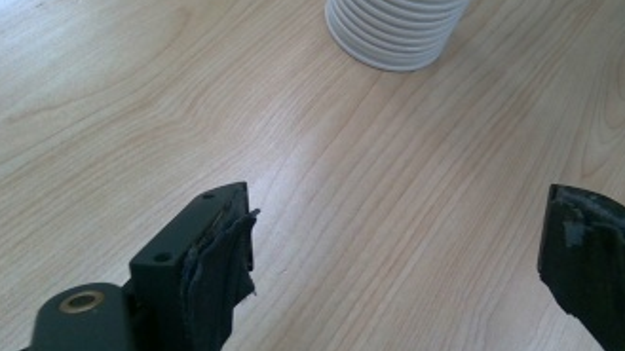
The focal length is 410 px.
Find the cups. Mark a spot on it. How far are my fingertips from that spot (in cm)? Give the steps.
Where the fingertips would meet: pixel (391, 210), depth ~ 11.2 cm
Cups: pixel (399, 19), depth ~ 19.8 cm
Ahead = object depth - fingertip depth = 19.8 - 11.2 = 8.6 cm
Right of the fingertips ~ 1.2 cm
Down from the fingertips ~ -9.0 cm
Distance = sqrt(ahead**2 + right**2 + down**2) = sqrt(8.6**2 + 1.2**2 + (-9.0)**2) = 12.5 cm
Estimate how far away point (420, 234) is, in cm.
19.3
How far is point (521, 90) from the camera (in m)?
0.25
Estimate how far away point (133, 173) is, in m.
0.18
